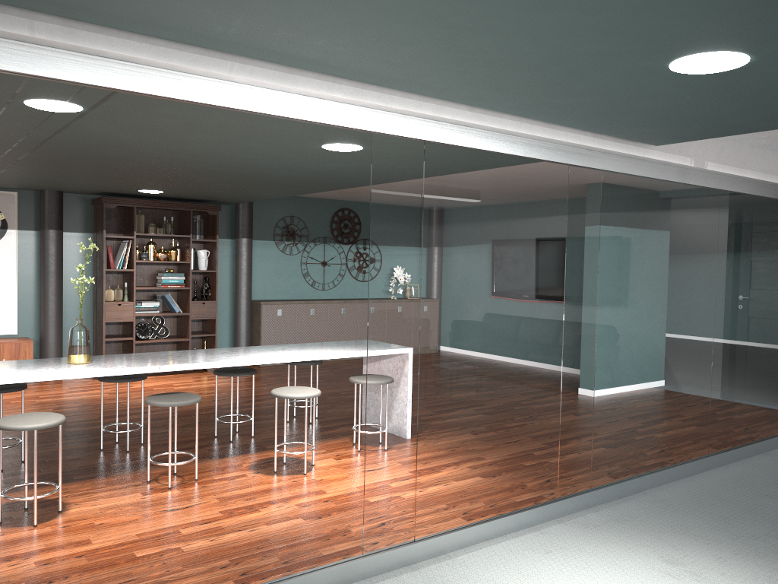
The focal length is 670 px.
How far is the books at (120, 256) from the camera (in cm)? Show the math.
Opposite edges: (124, 240), (117, 269)
Real size ≈ 32.6 cm
Size in the image = √((124 − 117)² + (269 − 240)²) = 30 px
Distance from the camera = focal length × real size ÷ size in the image = 670 × 32.6 ÷ 30 = 728.1 cm
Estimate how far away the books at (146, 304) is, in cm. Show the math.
Opposite edges: (135, 304), (159, 304)
Real size ≈ 27.5 cm
Size in the image = 159 − 135 = 24 px
Distance from the camera = focal length × real size ÷ size in the image = 670 × 27.5 ÷ 24 = 767.7 cm
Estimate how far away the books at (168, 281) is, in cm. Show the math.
Opposite edges: (157, 281), (184, 281)
Real size ≈ 31.7 cm
Size in the image = 184 − 157 = 27 px
Distance from the camera = focal length × real size ÷ size in the image = 670 × 31.7 ÷ 27 = 786.6 cm
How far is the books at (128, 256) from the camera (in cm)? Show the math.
Opposite edges: (130, 240), (125, 269)
Real size ≈ 33.2 cm
Size in the image = √((130 − 125)² + (269 − 240)²) = 29 px
Distance from the camera = focal length × real size ÷ size in the image = 670 × 33.2 ÷ 29 = 767.0 cm
